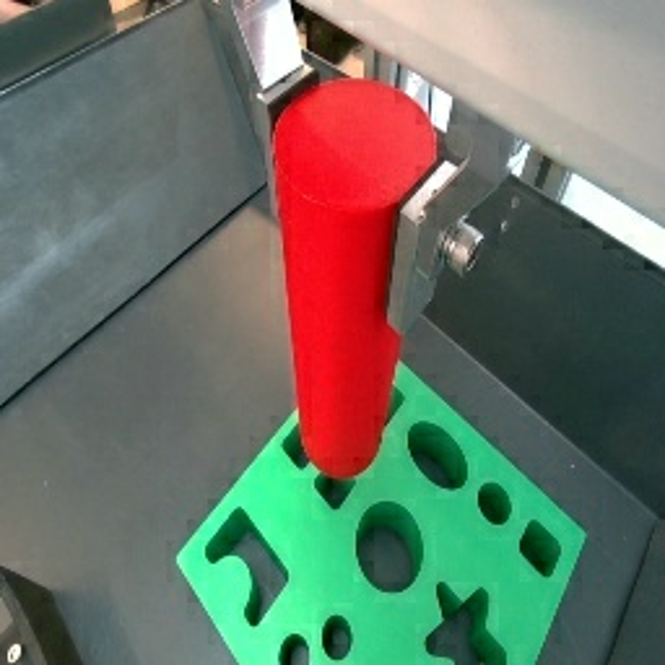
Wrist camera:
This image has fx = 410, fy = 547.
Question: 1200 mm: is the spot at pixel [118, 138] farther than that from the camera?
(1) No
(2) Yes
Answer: (1)

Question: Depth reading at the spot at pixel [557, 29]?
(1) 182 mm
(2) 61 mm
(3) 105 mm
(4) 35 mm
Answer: (2)

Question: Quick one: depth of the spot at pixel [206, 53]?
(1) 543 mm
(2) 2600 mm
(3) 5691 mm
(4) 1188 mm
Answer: (1)

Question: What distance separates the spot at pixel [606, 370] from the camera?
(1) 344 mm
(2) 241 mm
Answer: (1)

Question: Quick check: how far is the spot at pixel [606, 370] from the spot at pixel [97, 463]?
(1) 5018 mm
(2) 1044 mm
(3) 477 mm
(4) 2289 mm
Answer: (3)

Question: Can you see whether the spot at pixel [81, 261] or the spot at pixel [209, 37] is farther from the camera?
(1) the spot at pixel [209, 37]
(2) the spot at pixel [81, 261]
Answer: (1)

